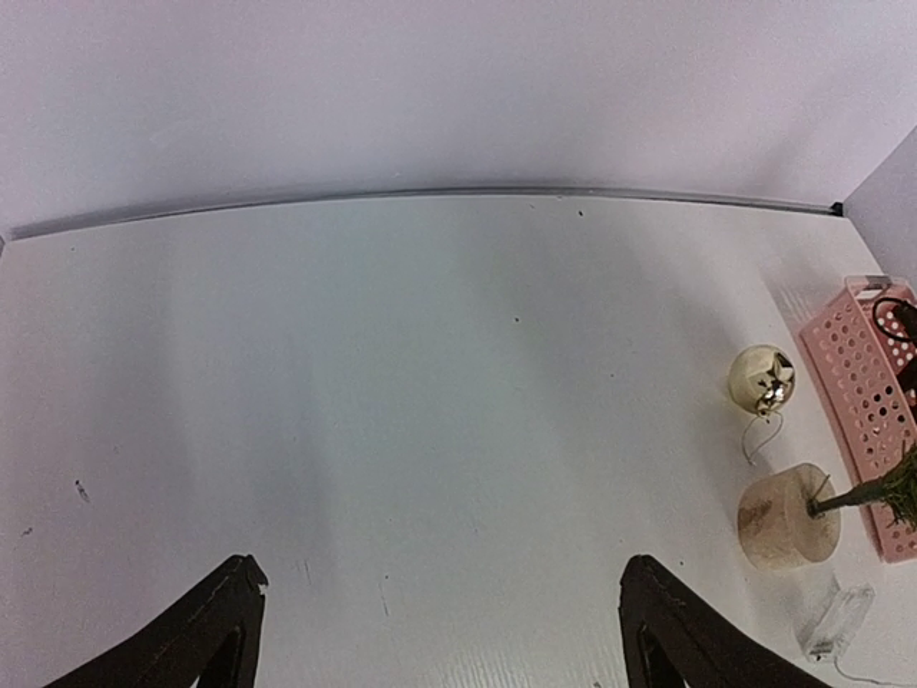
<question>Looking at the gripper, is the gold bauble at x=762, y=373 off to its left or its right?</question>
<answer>For the gold bauble at x=762, y=373, it's right.</answer>
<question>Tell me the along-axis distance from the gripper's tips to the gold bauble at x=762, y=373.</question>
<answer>218 mm forward.</answer>
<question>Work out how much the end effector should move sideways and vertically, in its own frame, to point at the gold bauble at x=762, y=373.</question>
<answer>Go 245 mm right and 77 mm down.</answer>
